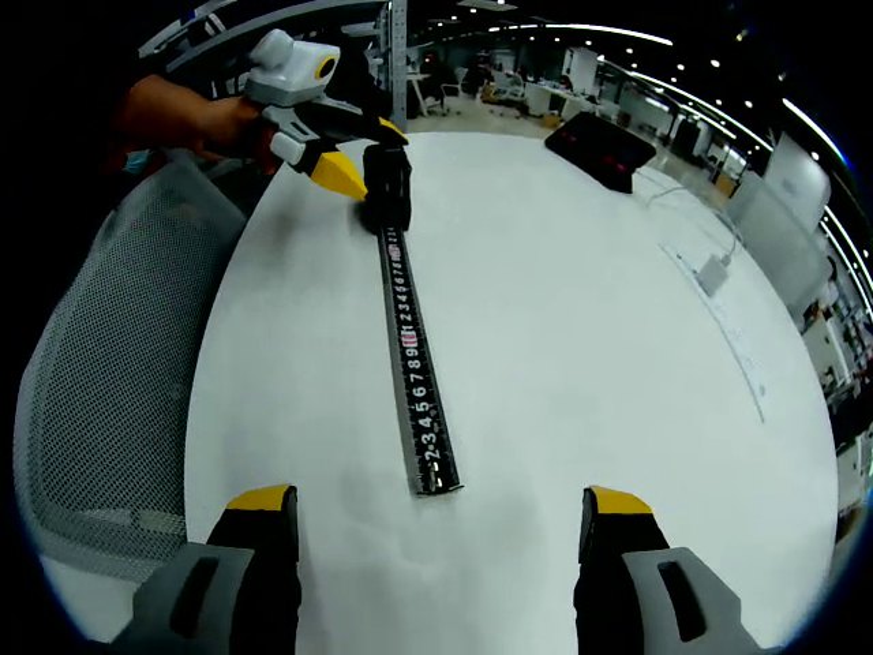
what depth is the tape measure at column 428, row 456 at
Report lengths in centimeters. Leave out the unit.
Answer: 15.0
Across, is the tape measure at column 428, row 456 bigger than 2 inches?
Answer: no
